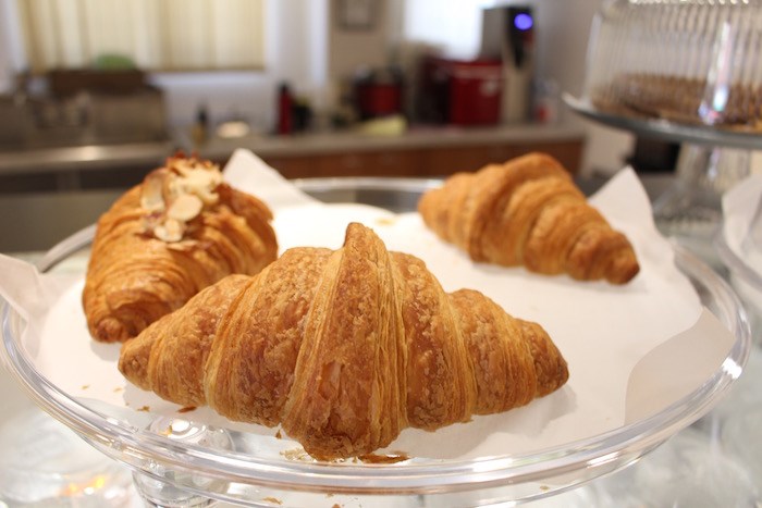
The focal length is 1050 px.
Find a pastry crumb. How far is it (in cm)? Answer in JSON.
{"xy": [384, 458], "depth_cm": 36.5}
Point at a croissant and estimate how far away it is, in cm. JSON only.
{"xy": [344, 350], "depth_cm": 35.9}
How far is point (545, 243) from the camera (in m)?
0.45
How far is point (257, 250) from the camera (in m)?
0.43
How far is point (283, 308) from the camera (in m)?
0.37
